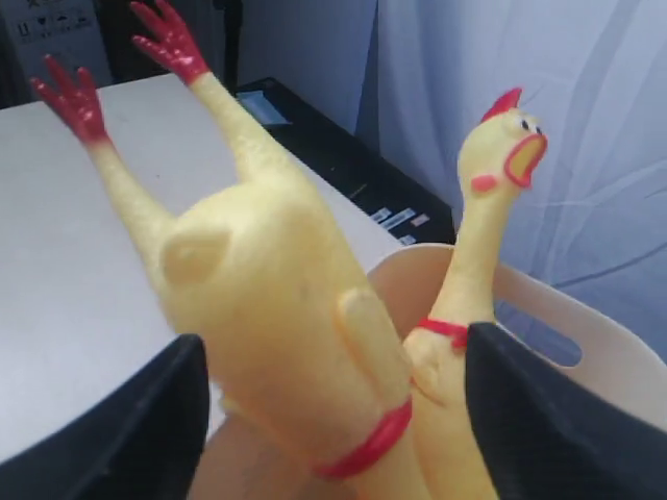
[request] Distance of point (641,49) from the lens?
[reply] The camera is 16.3 inches from point (641,49).
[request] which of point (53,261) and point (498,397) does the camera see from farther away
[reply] Point (53,261).
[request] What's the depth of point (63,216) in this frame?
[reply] 19.2 inches from the camera.
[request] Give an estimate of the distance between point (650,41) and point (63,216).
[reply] Around 20.8 inches.
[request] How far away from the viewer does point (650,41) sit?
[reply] 16.0 inches from the camera.
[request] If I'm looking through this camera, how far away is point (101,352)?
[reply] 15.4 inches.
